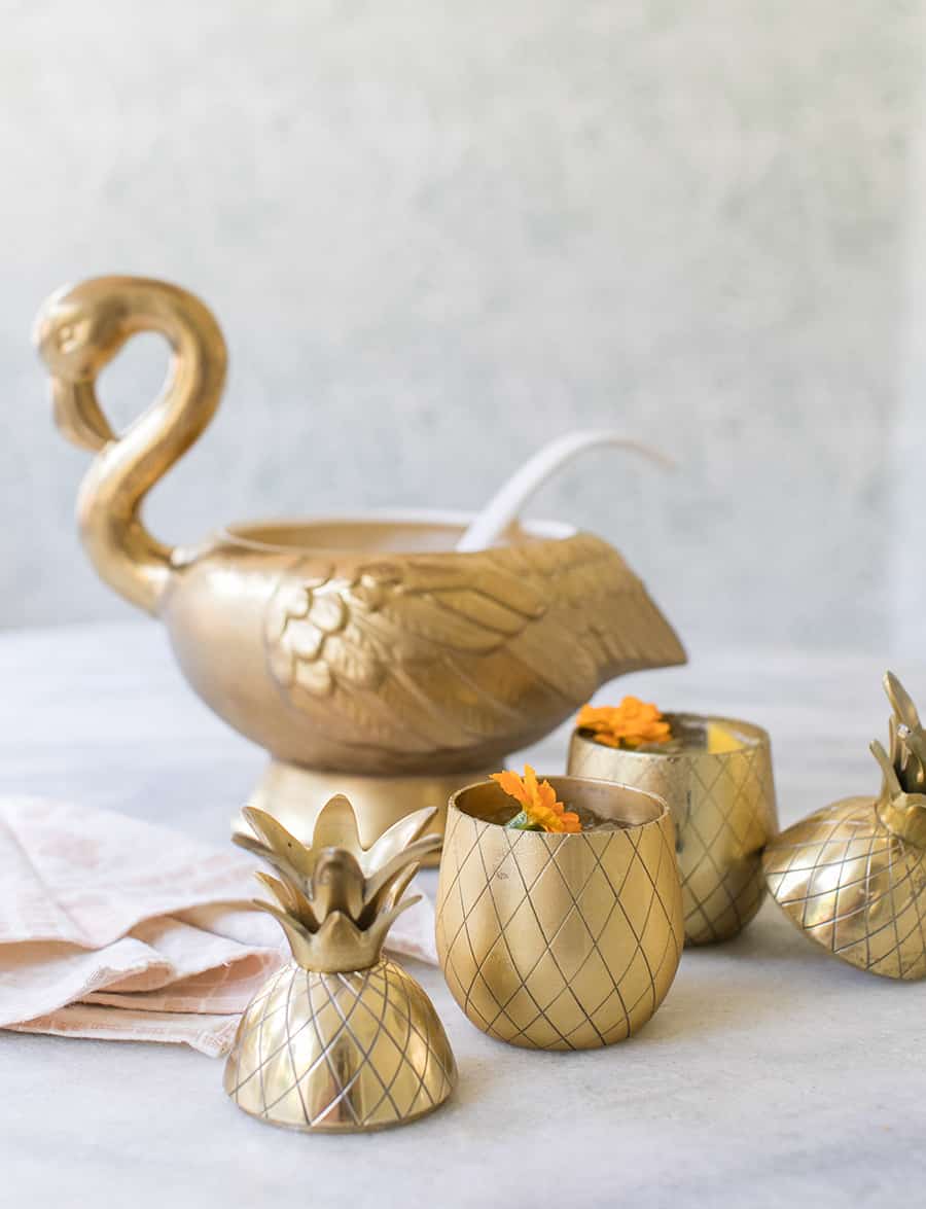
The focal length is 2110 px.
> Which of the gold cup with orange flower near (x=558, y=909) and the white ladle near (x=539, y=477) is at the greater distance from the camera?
the white ladle
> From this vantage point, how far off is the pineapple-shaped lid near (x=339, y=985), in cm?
70.3 cm
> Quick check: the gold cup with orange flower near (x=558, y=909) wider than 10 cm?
no
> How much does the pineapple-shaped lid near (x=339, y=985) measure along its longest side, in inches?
4.4 in
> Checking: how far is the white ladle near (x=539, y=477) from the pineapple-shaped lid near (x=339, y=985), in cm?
36.3 cm
